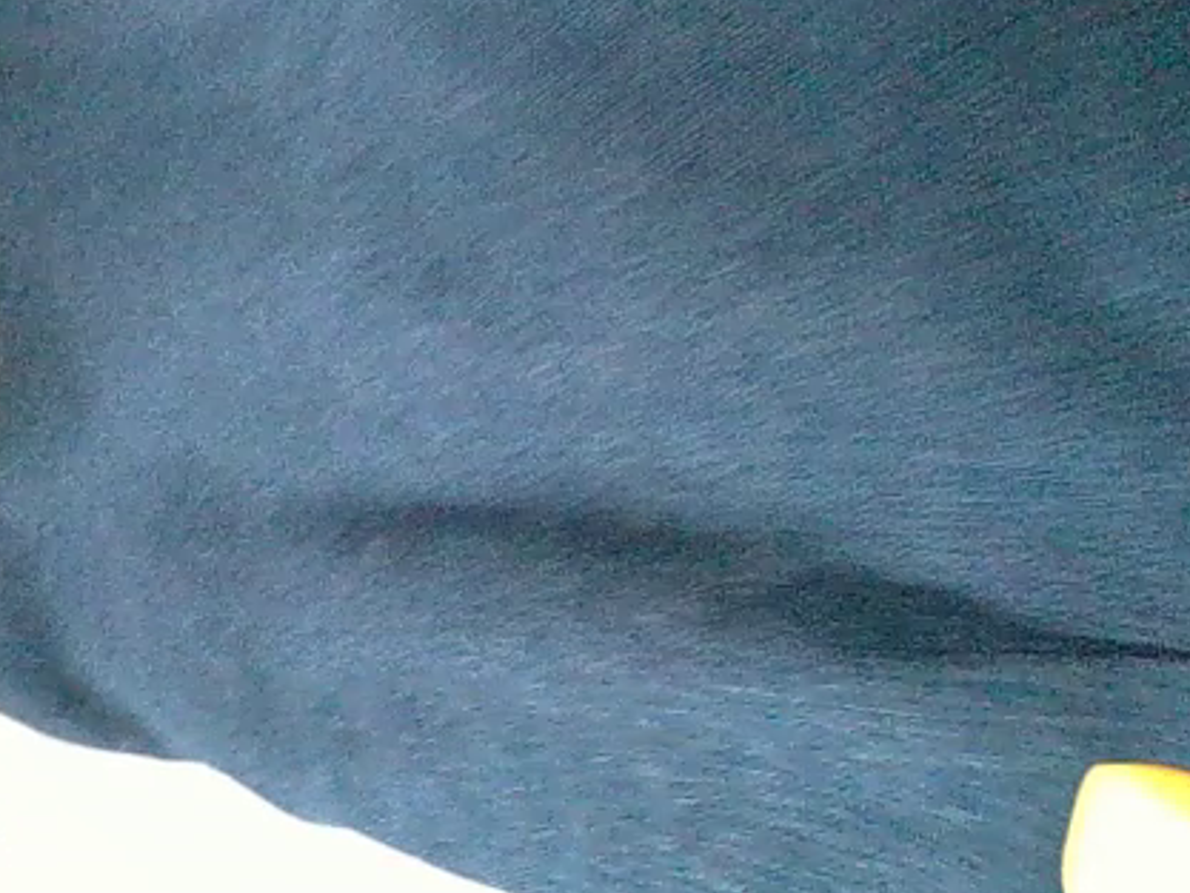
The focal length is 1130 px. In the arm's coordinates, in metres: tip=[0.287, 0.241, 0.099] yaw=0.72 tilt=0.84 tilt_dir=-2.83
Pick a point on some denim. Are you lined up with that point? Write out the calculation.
Denim: at (694, 275)
Where the gripper would land if lowered straight down: (959, 596)
Offset right in the picture ≈ -0.046 m
Offset up in the picture ≈ 0.042 m
Picture right, in the arm's axes = (cos(yaw), sin(yaw)) = (cos(0.72), sin(0.72)) = (0.752, 0.659)
Picture up, in the arm's axes = (-sin(yaw), cos(yaw)) = (-0.659, 0.752)
Move = offset right × picture right + offset up × picture up = -0.046 × (0.752, 0.659) + 0.042 × (-0.659, 0.752) = (-0.062, 0.001) m
Target = tip + move = (0.287, 0.241) + (-0.062, 0.001) = (0.225, 0.242) m
Distance to move = √((-0.062)² + 0.001²) = 0.062 m
Lined up (within 0.02 m)? 0.062 ≥ 0.02, so no
